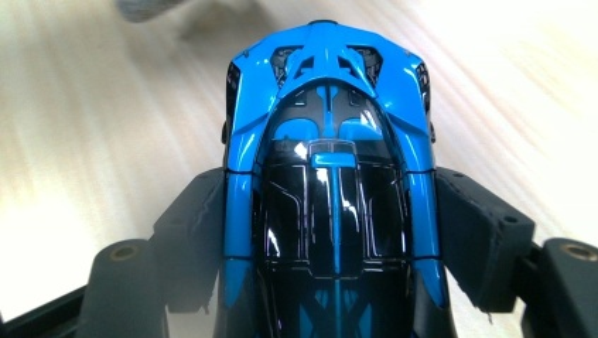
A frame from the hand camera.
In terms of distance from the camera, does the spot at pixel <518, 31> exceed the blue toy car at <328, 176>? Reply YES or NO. YES
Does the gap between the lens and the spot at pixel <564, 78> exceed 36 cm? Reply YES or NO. NO
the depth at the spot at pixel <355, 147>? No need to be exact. about 0.08 m
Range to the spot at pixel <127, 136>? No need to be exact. about 0.18 m
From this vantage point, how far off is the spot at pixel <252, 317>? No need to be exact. about 0.07 m
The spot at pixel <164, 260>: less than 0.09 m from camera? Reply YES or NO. YES
